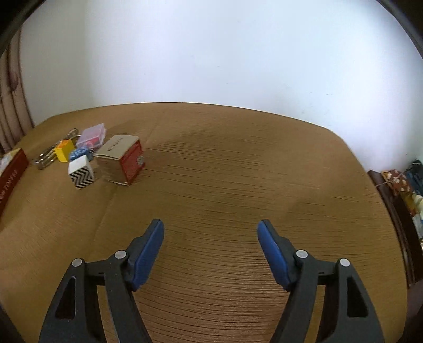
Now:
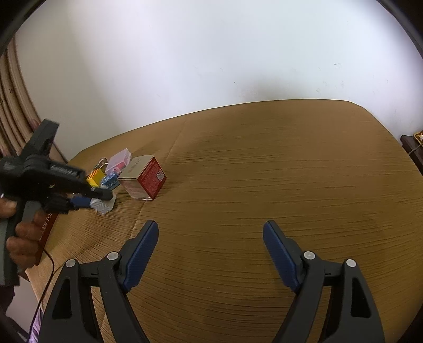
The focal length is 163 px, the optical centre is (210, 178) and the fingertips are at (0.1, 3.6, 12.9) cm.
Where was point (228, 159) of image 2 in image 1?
[213, 158]
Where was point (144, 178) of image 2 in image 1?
[126, 160]
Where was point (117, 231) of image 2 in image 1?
[85, 215]
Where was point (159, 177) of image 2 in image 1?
[139, 161]
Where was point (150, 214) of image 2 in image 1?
[124, 201]
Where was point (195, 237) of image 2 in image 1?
[176, 232]
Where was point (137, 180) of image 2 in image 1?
[118, 160]
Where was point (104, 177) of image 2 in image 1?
[74, 150]
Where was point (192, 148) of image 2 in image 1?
[174, 138]
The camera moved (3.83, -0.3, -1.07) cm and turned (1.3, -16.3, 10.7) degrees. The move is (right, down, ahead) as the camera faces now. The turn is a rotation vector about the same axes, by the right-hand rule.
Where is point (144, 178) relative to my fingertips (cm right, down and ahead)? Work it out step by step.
Match in image 1: (126, 160)
Lens distortion: too large to triangulate
Depth: about 21.0 cm
Right of the camera: about -8.9 cm
Down from the camera: about -0.1 cm
From the fingertips = (right, down, depth) - fingertips = (-8.9, -0.1, 21.0) - (0.1, 3.6, 12.9) = (-9.0, -3.7, 8.1) cm
Is that point where the fingertips would close? no
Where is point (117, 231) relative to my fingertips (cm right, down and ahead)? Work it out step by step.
Match in image 1: (85, 215)
Lens distortion: too large to triangulate
Depth: about 20.7 cm
Right of the camera: about -13.9 cm
Down from the camera: about 7.9 cm
From the fingertips = (right, down, depth) - fingertips = (-13.9, 7.9, 20.7) - (0.1, 3.6, 12.9) = (-14.0, 4.3, 7.8) cm
Is that point where the fingertips would close? no
